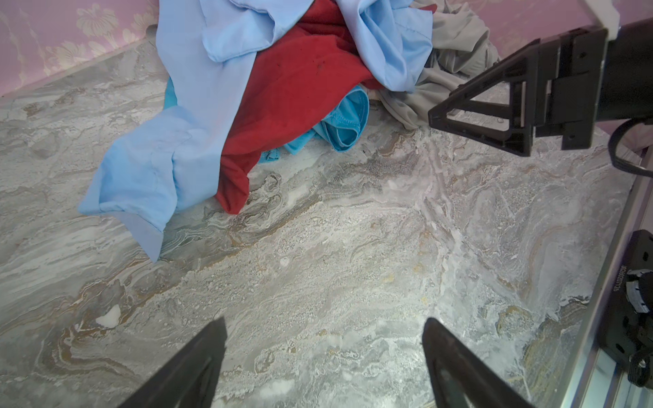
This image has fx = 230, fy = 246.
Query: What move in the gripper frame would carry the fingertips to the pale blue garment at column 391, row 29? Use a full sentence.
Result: Move the gripper 8.5 cm to the right, 13.7 cm up and 27.3 cm forward.
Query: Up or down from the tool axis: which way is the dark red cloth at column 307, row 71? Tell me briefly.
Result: Move the gripper up.
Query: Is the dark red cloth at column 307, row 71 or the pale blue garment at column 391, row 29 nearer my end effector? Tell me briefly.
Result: The dark red cloth is closer.
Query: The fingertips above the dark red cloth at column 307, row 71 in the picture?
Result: No.
